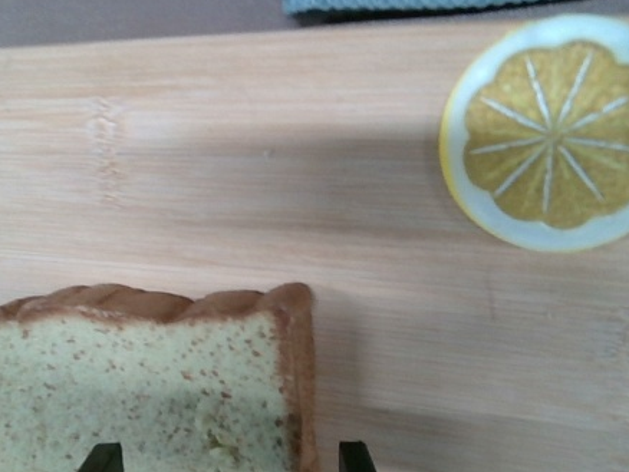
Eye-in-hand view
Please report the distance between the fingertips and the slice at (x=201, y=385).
28mm
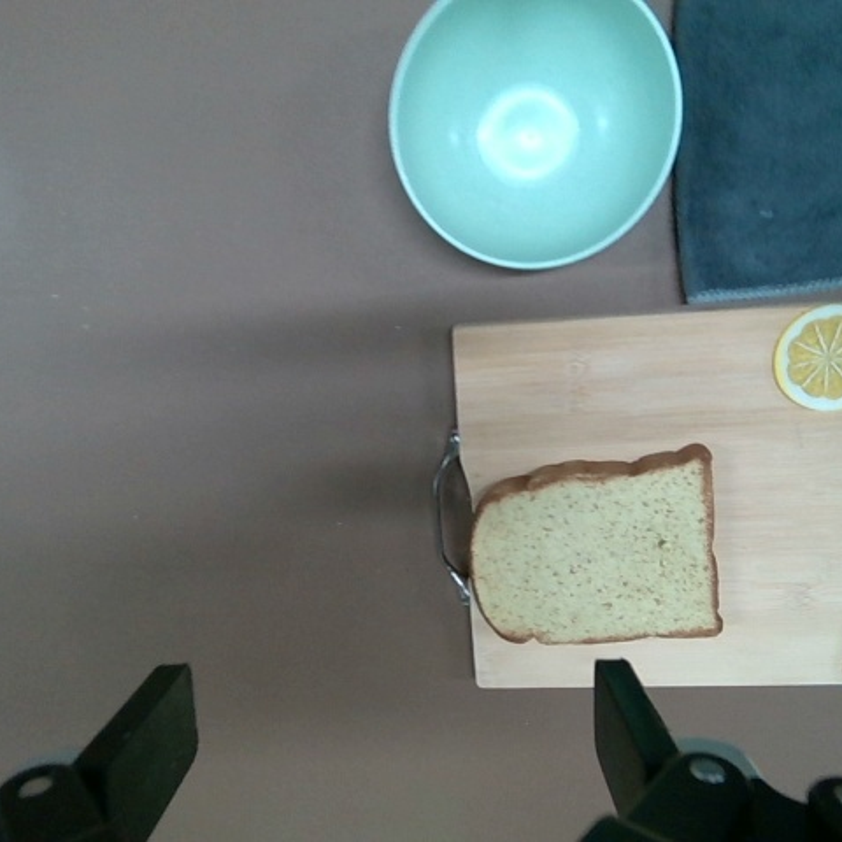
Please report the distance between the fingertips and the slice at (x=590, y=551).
252mm
